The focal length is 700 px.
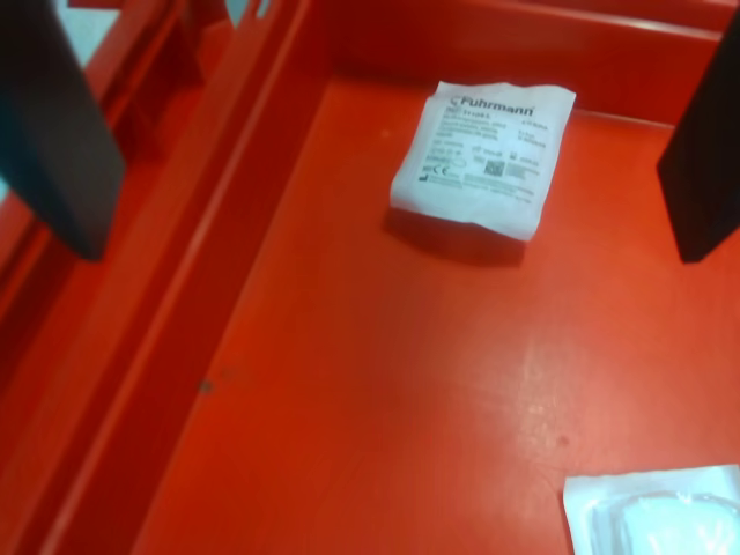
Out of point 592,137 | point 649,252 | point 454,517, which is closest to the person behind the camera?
point 454,517

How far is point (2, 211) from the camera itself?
0.282 meters

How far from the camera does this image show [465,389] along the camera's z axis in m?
0.309

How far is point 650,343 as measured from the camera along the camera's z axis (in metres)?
0.313

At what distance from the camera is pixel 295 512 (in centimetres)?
29.1

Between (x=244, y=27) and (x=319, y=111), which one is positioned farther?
(x=319, y=111)

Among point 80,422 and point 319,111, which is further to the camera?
point 319,111

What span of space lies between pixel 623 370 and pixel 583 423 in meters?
0.031

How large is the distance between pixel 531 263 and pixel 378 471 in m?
0.121

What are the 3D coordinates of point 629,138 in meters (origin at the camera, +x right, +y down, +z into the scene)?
(0.133, -0.068, 0.365)

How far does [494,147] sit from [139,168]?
179 millimetres

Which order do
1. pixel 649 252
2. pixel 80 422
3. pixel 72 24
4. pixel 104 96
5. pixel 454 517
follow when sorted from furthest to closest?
pixel 72 24 > pixel 649 252 > pixel 104 96 > pixel 454 517 > pixel 80 422

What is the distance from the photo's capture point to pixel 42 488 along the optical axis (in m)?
0.227

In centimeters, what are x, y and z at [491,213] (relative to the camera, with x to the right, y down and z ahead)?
(5.5, -2.6, 31.9)

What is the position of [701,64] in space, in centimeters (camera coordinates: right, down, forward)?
(15.4, -9.6, 33.1)

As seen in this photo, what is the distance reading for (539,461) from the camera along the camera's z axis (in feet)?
0.961

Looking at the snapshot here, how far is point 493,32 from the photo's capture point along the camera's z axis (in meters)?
0.347

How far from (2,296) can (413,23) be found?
0.744ft

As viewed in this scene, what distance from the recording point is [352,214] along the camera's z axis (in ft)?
1.165

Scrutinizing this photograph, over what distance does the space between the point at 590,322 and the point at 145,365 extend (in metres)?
0.192

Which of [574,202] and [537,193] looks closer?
[537,193]

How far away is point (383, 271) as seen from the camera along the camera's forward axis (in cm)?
33.9

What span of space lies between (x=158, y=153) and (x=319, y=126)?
85 mm
